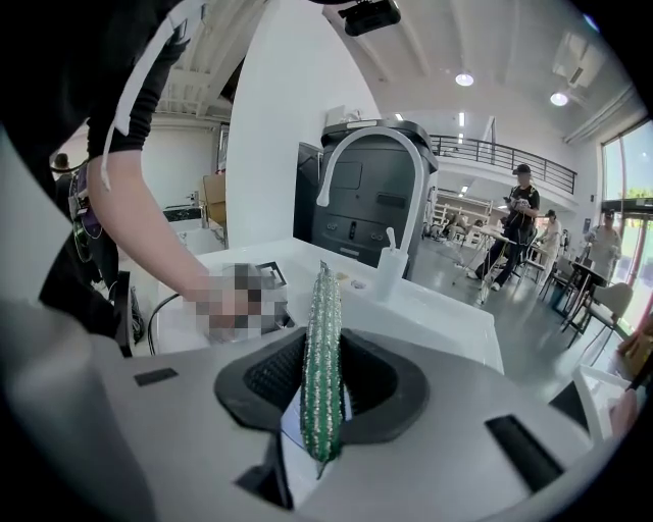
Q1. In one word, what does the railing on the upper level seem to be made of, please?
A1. Metal

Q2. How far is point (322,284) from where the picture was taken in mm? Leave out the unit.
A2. 118

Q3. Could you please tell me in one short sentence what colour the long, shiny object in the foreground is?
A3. It is mainly green with silvery, sparkling areas.

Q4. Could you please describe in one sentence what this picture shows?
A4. A wrist or gripper camera looks past a long, shiny object towards a white work surface where someone is reaching in, with more people and some chairs in a bright, spacious room behind.

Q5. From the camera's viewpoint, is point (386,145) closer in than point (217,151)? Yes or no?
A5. yes

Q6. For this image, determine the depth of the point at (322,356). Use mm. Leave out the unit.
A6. 78

